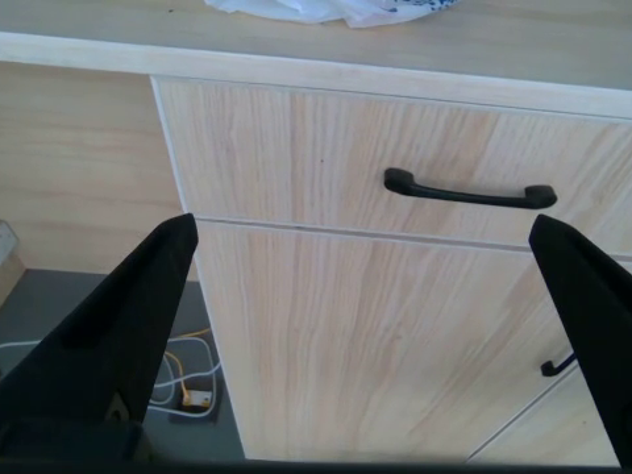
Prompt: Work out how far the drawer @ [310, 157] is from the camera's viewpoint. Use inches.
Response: 11.8 in

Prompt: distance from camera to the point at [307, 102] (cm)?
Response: 26.7 cm

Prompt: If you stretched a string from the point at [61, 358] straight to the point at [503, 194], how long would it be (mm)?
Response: 303 mm

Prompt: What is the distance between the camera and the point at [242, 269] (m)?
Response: 0.405 m

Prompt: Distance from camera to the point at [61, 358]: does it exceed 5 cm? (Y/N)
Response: Y

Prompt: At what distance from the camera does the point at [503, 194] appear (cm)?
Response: 31.4 cm

